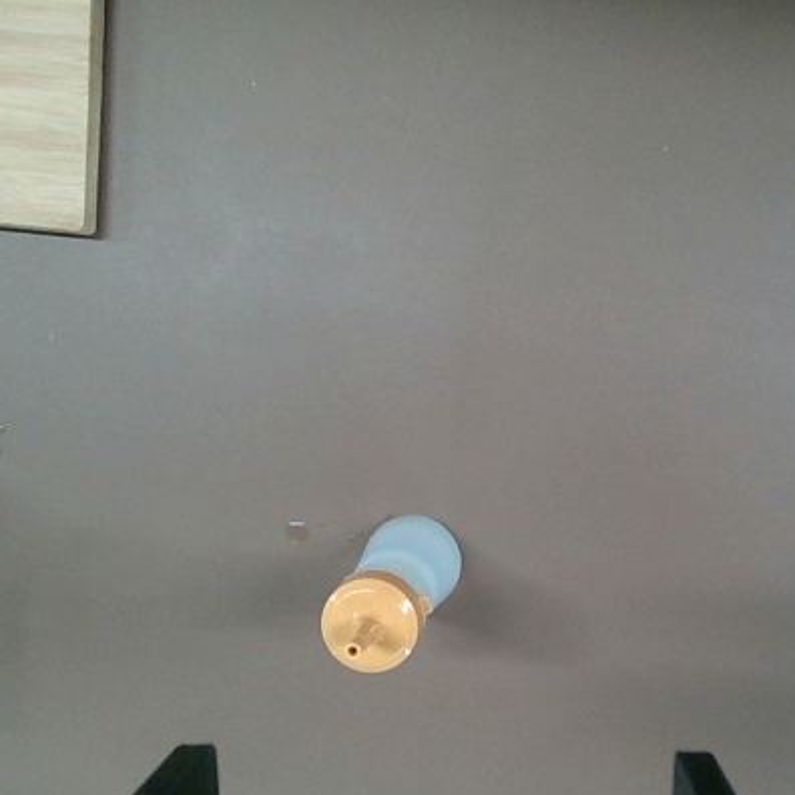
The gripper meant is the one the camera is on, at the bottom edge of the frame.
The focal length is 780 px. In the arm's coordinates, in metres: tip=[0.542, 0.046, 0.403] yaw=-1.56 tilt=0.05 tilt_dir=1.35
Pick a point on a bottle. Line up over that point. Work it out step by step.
Bottle: pixel (406, 573)
Spot straight below the gripper: (509, 508)
Offset right in the image ≈ -0.057 m
Offset up in the image ≈ -0.021 m
Image right, in the arm's axes = (cos(yaw), sin(yaw)) = (cos(-1.56), sin(-1.56)) = (0.011, -1.000)
Image up, in the arm's axes = (-sin(yaw), cos(yaw)) = (1.000, 0.011)
Move = offset right × image right + offset up × image up = -0.057 × (0.011, -1.000) + (-0.021) × (1.000, 0.011) = (-0.022, 0.057) m
Target = tip + move = (0.542, 0.046) + (-0.022, 0.057) = (0.520, 0.103) m
Length of the move = √((-0.022)² + 0.057²) = 0.061 m
Lined up before the move (within 0.02 m)? 0.061 ≥ 0.02, so no
